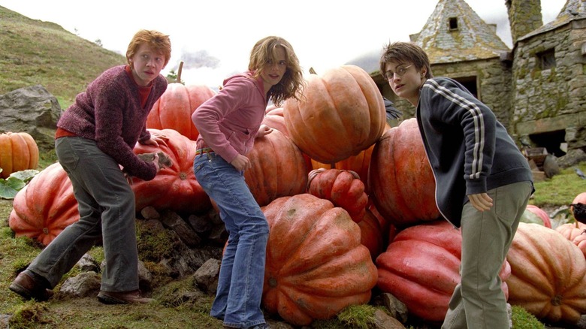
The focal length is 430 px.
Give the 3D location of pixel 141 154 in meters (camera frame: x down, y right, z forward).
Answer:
(-0.07, -1.04, 2.96)

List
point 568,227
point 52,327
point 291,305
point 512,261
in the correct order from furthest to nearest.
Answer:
point 568,227 > point 512,261 > point 291,305 > point 52,327

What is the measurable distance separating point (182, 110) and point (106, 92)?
1660mm

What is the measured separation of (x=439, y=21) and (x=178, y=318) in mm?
17502

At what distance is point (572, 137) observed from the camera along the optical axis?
13.6m

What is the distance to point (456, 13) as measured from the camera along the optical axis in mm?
17281

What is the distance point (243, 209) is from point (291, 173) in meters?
0.73

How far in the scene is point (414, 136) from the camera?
294 cm

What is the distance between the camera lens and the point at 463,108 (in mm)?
1848

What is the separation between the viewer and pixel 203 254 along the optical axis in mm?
3170

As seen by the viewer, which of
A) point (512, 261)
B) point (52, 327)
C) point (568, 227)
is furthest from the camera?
point (568, 227)

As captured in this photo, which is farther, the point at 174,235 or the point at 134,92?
the point at 174,235

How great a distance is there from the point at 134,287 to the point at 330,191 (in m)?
1.33

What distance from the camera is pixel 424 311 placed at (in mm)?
2549

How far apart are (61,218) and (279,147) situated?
168 cm

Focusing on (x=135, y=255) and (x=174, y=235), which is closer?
(x=135, y=255)

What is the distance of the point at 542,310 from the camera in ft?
9.53

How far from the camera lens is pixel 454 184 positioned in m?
2.03

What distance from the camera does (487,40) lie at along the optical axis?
659 inches

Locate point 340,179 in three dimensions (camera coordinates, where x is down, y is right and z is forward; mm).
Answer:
(97, 316, 2861)

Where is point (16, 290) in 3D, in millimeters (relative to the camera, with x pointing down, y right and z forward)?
(676, -1488, 2320)

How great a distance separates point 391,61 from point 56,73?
22154 millimetres

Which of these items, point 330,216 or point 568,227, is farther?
point 568,227
